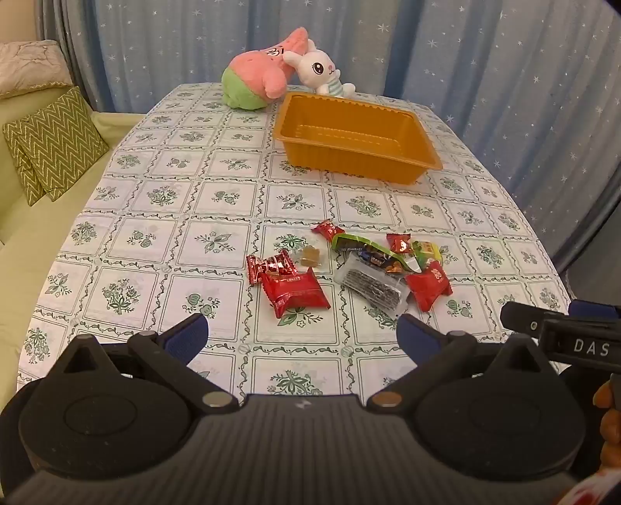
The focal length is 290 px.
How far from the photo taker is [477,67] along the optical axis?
0.69 metres

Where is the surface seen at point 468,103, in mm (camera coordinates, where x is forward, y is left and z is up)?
(794, -572, 493)

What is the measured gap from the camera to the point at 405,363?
0.866ft

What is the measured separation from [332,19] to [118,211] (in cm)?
81.8

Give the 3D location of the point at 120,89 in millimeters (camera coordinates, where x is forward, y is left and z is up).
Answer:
(985, 833, 712)

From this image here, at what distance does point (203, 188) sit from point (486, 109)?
0.94 metres

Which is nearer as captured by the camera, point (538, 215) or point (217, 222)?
point (217, 222)

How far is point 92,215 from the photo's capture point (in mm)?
345

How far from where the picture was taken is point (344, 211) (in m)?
0.40

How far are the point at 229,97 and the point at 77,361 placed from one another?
2.045 ft

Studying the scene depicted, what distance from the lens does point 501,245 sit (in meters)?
0.40

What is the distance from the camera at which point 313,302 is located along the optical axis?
28.8 cm

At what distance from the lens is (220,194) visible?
40.1 cm

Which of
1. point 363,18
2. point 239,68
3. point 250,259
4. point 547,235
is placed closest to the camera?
point 250,259

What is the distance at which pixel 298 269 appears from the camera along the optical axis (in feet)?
1.08

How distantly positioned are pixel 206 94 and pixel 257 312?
63.2 centimetres

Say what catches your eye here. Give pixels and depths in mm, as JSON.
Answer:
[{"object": "long green wrapper", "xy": [369, 248], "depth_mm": 326}, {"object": "empty orange plastic tray", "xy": [349, 155], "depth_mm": 412}, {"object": "red packet", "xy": [294, 291], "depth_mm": 278}, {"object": "white rabbit", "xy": [321, 72], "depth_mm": 558}]

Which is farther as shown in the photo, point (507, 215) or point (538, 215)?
point (538, 215)
